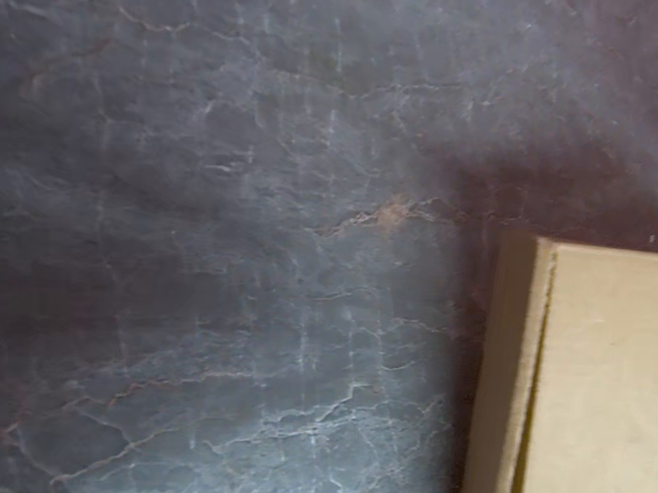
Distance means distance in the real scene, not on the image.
Q1. I'd like to know the distance between the spot at pixel [292, 123] and the spot at pixel [245, 253]. Tell me briefly.
A1. About 0.05 m.

Q2. depth of the spot at pixel [537, 380]
Tell me briefly.
A2. Estimated at 0.15 m.

Q3. farther from camera: the spot at pixel [292, 123] or the spot at pixel [138, 415]? Answer in a sentence.
A3. That would be the spot at pixel [292, 123].

Q4. If you measured straight from the spot at pixel [138, 415] to the spot at pixel [360, 373] with a ruler, what would you get? Tell me briefly.
A4. roughly 0.08 m

Q5. distance camera the spot at pixel [245, 253]
Tell me briefly.
A5. Looks like 0.17 m.

Q6. I'm wondering how far the spot at pixel [537, 380] is from the spot at pixel [281, 56]. Tell me briefly.
A6. Around 0.15 m, point to point.

Q7. From the viewpoint of this shot, is the spot at pixel [302, 466] under 0.08 m away?
A7. no

